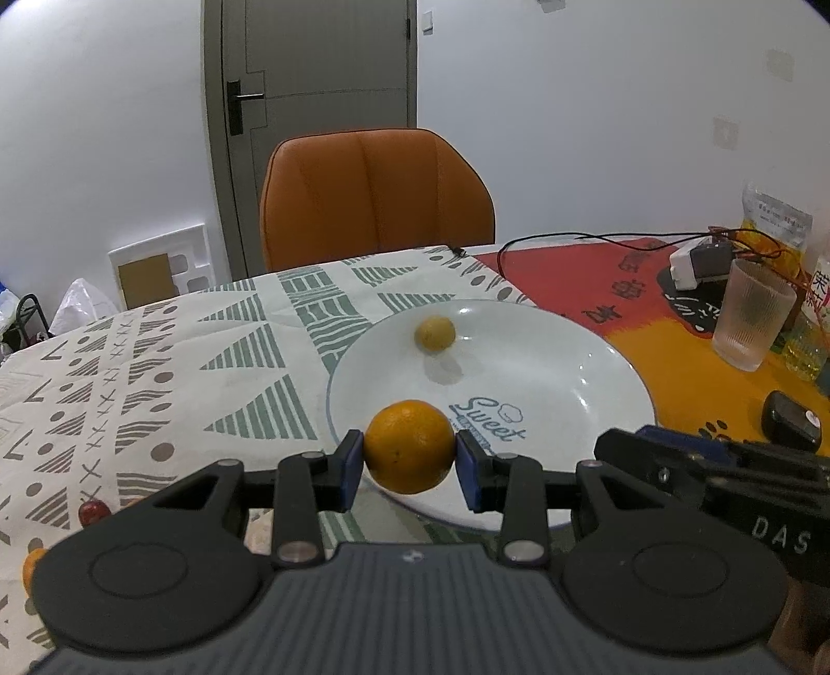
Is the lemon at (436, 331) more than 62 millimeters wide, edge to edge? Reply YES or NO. NO.
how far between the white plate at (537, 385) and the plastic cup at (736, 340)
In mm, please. Somewhere around 256 millimeters.
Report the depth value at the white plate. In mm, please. Its depth is about 279 millimeters.
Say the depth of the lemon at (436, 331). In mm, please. The camera is 293 millimeters from the lemon at (436, 331).
